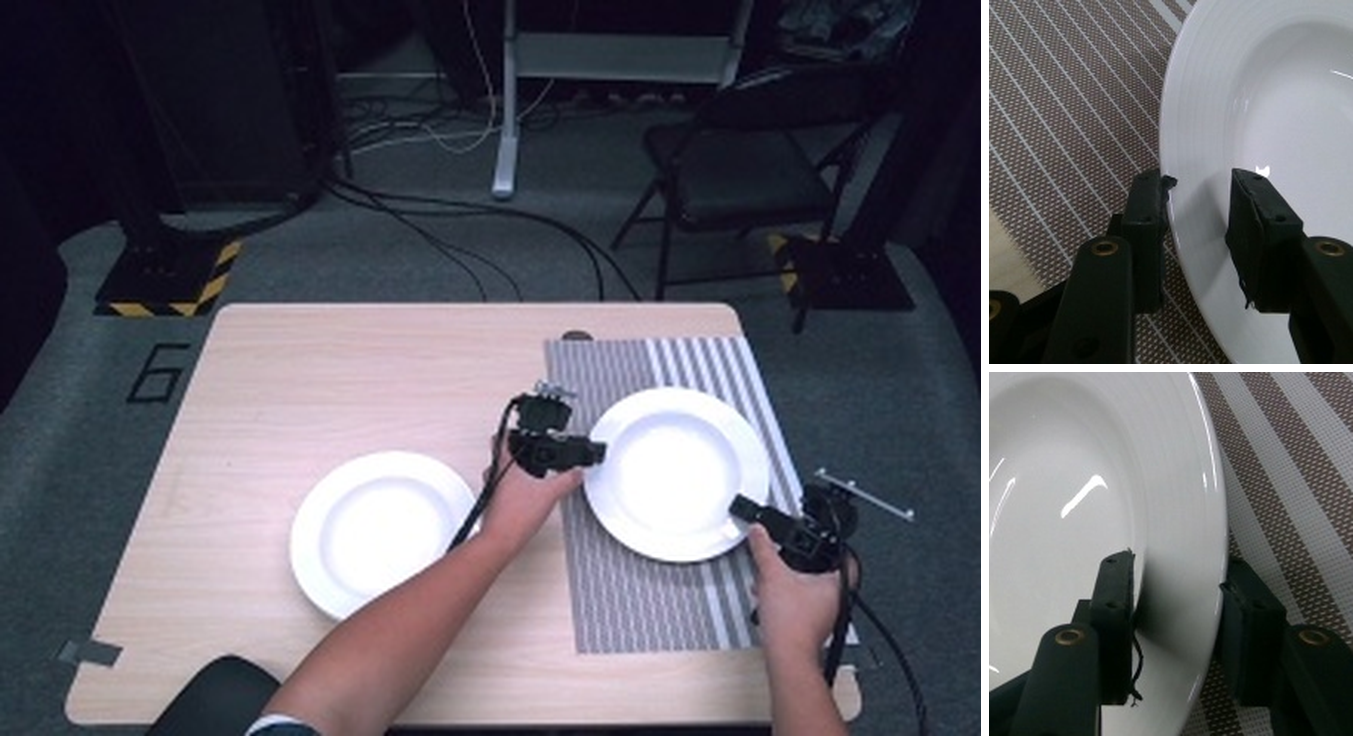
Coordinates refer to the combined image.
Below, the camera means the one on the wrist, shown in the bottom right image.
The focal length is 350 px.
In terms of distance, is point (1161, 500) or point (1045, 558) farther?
point (1045, 558)

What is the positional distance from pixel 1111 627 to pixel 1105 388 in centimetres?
8.9

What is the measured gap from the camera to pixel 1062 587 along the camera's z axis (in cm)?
16.7

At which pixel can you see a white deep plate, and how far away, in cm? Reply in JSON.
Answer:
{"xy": [1040, 509], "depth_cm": 18.0}

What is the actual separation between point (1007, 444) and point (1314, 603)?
167 mm

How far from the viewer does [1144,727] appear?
0.288 feet

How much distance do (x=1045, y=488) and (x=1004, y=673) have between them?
0.10m

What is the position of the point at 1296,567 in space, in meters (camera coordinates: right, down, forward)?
(0.046, 0.005, 0.136)

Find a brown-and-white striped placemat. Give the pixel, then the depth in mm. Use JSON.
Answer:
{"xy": [1347, 484], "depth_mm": 137}

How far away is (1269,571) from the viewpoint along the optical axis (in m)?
0.14

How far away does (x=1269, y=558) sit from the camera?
0.14 meters

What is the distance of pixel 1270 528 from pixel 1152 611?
7.2 centimetres

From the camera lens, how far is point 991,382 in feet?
0.56

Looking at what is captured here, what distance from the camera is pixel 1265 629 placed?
2.96 inches

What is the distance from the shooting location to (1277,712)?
7.4 centimetres

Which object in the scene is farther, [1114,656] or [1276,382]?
[1276,382]

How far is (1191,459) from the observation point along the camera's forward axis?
9.3cm

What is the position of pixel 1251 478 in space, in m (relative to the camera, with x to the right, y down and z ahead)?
(0.035, -0.033, 0.158)

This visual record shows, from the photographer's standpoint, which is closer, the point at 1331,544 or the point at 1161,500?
the point at 1161,500
